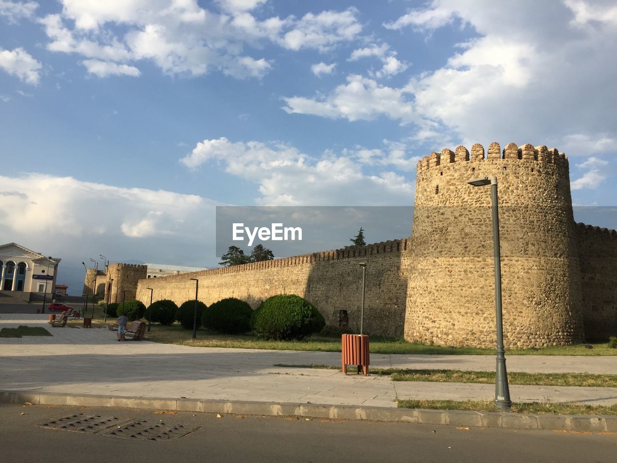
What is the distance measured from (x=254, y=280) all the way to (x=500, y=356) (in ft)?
98.0

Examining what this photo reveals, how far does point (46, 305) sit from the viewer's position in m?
56.5

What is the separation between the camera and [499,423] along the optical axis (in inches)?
233

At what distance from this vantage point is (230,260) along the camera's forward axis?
3078 inches

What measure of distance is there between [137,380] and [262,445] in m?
4.39

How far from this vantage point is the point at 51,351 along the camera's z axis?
545 inches

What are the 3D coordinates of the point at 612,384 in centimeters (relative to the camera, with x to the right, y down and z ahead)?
(560, 281, 875)

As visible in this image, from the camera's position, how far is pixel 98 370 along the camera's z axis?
9.82 metres

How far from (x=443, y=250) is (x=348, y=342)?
8693 millimetres

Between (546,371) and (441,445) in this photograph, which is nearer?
(441,445)

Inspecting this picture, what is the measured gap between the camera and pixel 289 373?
9.91m

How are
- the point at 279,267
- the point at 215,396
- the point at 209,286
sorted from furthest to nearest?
the point at 209,286, the point at 279,267, the point at 215,396

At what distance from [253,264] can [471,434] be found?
3132 centimetres

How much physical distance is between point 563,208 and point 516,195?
2.02 metres

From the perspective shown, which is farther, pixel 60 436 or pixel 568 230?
pixel 568 230

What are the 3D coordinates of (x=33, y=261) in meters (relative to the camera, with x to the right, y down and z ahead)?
(-41.68, 4.56, 71.81)

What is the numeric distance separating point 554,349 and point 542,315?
1.15 m

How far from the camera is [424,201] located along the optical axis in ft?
60.5

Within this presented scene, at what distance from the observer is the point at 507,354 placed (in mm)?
14758

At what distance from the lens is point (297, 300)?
20266 mm

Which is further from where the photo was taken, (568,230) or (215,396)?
(568,230)

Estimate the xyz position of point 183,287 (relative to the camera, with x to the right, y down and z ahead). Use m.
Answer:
(-12.58, 5.60, 47.72)

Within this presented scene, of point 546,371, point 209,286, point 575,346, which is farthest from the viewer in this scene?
point 209,286
